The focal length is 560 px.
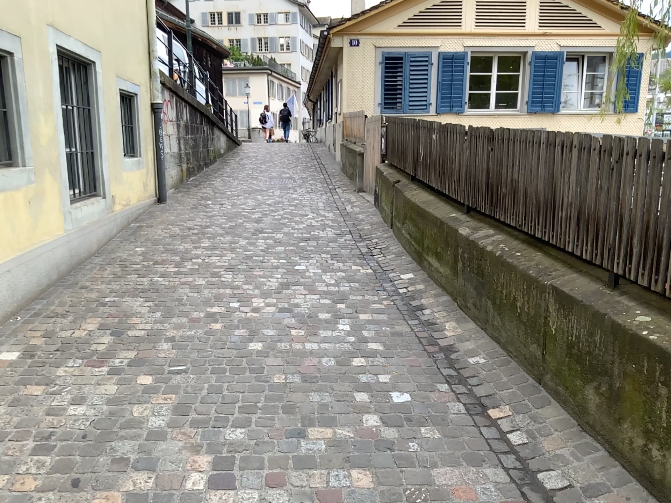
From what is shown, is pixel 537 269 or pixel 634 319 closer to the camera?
pixel 634 319

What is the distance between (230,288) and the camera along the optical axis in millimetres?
4398

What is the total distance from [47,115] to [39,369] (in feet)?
7.09

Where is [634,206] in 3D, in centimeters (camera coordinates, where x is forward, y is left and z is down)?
(230, -126, -18)

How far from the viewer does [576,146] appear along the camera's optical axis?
105 inches

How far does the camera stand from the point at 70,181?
4613mm

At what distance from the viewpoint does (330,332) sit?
3578 mm

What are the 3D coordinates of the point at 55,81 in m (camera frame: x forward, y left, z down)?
(4.27, 2.11, -1.31)

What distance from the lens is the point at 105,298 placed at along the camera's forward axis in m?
4.08

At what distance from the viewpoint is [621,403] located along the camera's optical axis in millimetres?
2211

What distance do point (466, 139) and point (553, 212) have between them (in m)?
1.37

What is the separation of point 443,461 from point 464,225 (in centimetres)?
203

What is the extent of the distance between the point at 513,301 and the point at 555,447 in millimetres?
972

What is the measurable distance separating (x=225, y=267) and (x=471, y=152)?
2330 millimetres

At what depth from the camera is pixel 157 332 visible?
137 inches

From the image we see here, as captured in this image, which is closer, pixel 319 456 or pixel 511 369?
pixel 319 456

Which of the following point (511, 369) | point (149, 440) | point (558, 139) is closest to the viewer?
point (149, 440)

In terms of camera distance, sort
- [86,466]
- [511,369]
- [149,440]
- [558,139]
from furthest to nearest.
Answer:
1. [511,369]
2. [558,139]
3. [149,440]
4. [86,466]

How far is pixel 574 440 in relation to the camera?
7.89ft

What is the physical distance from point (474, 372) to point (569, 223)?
941 mm

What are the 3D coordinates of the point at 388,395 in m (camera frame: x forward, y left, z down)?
(2.81, -0.29, 0.73)

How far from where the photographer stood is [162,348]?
3248mm
